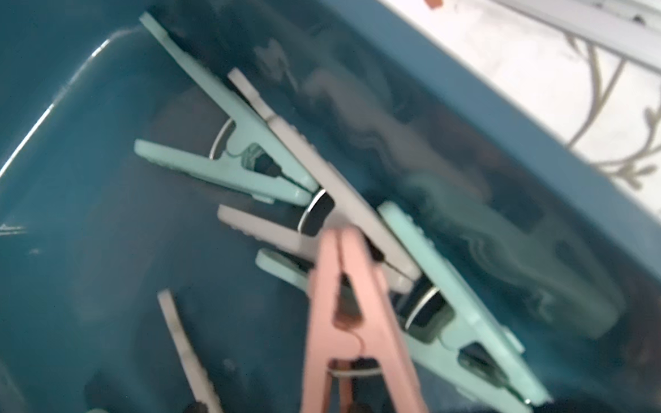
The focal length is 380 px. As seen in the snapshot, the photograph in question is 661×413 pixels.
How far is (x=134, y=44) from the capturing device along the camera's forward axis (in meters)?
0.127

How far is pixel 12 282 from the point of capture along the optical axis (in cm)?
12.3

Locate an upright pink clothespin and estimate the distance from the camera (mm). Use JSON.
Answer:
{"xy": [351, 324], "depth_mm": 88}

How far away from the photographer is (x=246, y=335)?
117 mm

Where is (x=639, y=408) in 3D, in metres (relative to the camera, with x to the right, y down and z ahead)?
(0.066, 0.041, 0.093)

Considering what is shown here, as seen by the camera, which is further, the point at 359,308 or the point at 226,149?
the point at 226,149

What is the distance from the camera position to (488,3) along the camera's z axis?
0.124 metres

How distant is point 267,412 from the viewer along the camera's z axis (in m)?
0.115

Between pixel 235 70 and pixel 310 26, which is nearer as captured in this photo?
pixel 310 26

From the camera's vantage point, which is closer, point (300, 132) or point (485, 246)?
point (485, 246)

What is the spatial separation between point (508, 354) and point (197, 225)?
0.094 m

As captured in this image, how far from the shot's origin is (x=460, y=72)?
5.7 centimetres

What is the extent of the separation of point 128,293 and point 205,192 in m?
0.042

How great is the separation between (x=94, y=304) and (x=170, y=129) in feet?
0.206

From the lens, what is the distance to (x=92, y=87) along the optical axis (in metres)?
0.128

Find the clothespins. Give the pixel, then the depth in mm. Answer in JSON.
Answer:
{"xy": [462, 337], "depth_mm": 101}

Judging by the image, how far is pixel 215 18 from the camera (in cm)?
10.7

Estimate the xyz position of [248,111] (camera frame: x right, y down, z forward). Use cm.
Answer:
(-2.6, -2.7, 11.4)
